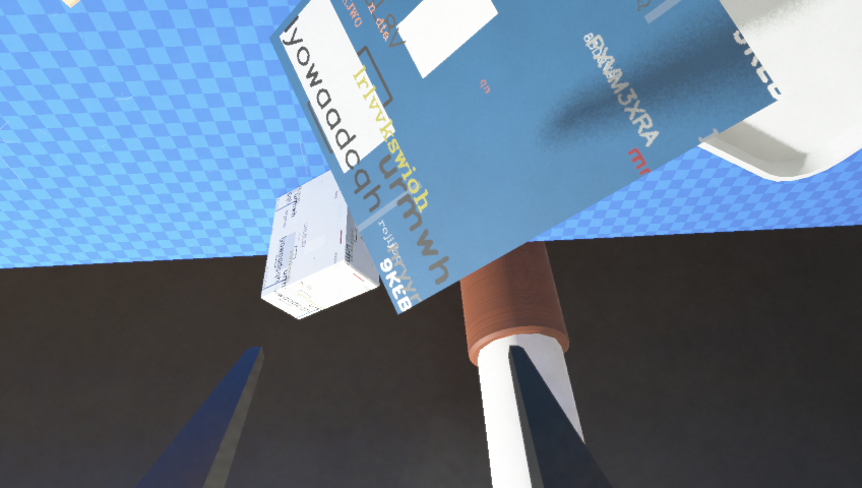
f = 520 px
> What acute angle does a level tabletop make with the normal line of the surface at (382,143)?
34°
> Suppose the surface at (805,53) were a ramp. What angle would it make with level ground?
0°
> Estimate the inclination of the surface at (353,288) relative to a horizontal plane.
0°
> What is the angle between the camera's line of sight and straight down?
52°
